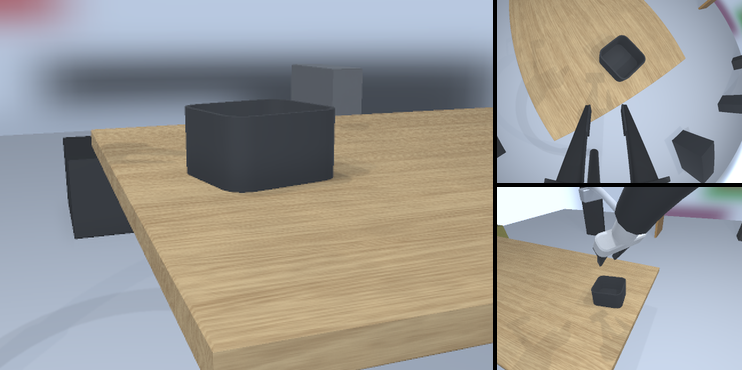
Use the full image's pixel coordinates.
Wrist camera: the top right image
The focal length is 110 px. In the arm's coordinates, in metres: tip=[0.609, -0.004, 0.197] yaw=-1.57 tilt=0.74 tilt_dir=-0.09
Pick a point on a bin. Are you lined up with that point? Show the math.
Bin: pixel (621, 58)
Going straight down, the gripper lands at: (599, 98)
Offset right in the picture ≈ 0.091 m
Offset up in the picture ≈ 0.162 m
Picture right, in the arm's axes = (cos(yaw), sin(yaw)) = (cos(-1.57), sin(-1.57)) = (0.001, -1.000)
Picture up, in the arm's axes = (-sin(yaw), cos(yaw)) = (1.000, 0.001)
Move = offset right * picture right + offset up * picture up = 0.091 * (0.001, -1.000) + 0.162 * (1.000, 0.001) = (0.162, -0.091) m
New position = tip + move = (0.609, -0.004) + (0.162, -0.091) = (0.771, -0.095) m
Length of the move = sqrt(0.162^2 + (-0.091)^2) = 0.186 m
Lined up (within 0.02 m)? 0.186 >= 0.02, so no
